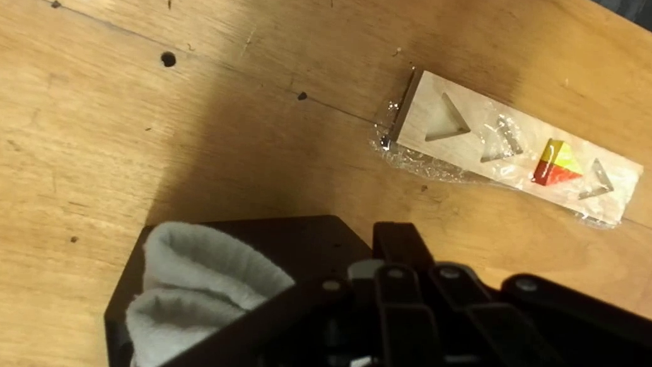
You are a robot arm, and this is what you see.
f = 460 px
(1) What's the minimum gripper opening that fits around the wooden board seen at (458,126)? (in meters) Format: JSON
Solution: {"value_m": 0.053}
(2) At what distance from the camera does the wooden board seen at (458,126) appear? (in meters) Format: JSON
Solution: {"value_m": 0.329}
